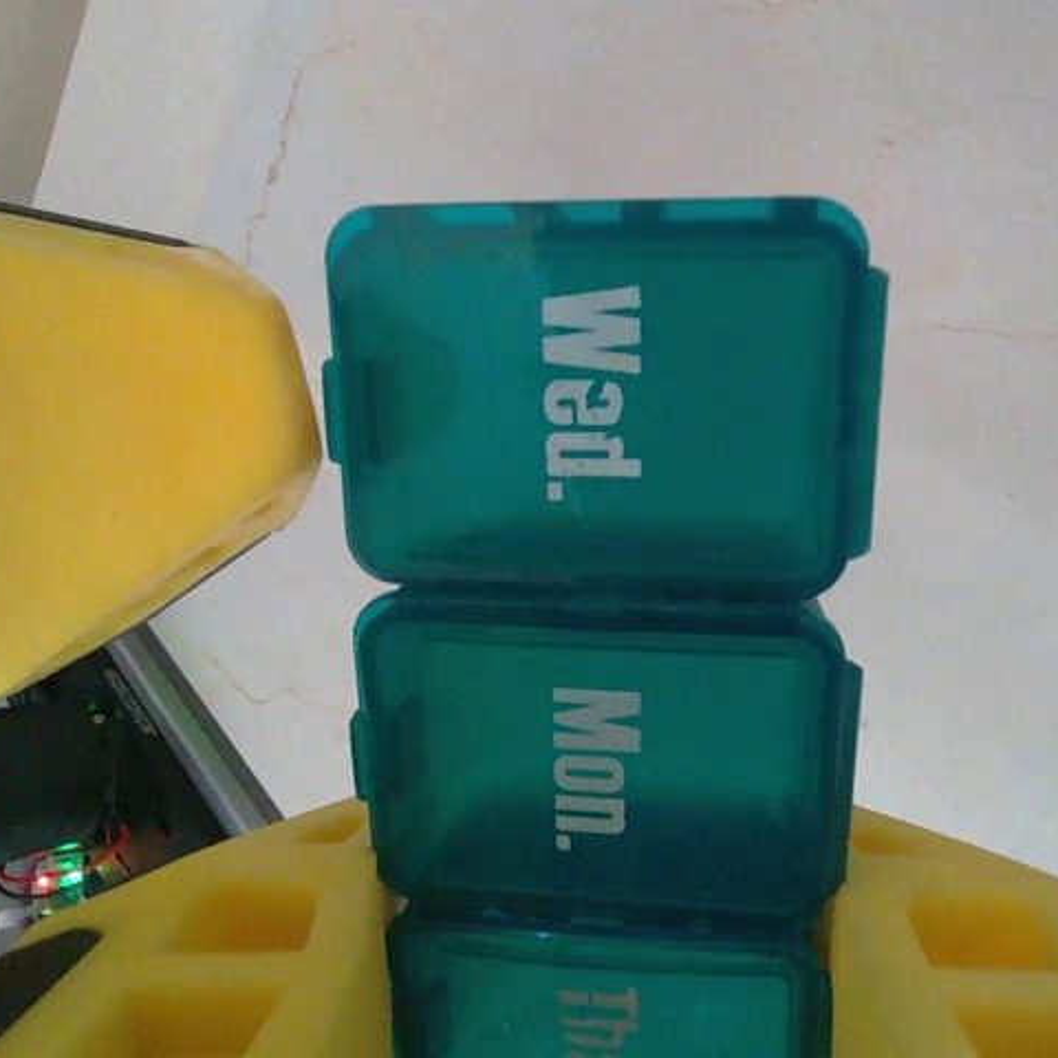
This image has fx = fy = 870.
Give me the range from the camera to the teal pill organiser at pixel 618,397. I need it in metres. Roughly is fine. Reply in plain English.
Approximately 0.06 m.
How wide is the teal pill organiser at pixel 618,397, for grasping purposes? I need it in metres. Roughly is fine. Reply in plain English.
That'd be about 0.03 m.
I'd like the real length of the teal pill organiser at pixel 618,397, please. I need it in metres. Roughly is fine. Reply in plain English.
Around 0.04 m, longest side.
